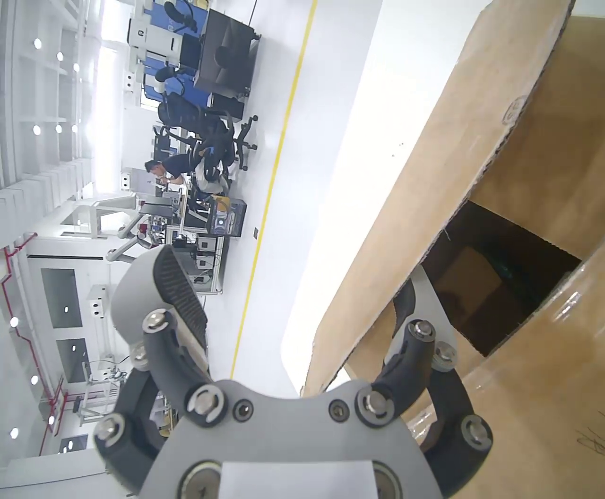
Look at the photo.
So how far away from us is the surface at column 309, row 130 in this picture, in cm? About 169.3 centimeters.
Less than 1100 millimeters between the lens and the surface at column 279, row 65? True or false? False.
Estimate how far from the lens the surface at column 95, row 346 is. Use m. About 5.071 meters.
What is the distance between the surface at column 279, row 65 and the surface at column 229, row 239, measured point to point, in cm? About 217.2 centimeters.
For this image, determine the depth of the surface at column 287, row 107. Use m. About 2.024 meters.
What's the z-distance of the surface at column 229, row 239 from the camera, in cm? About 330.1 centimeters.
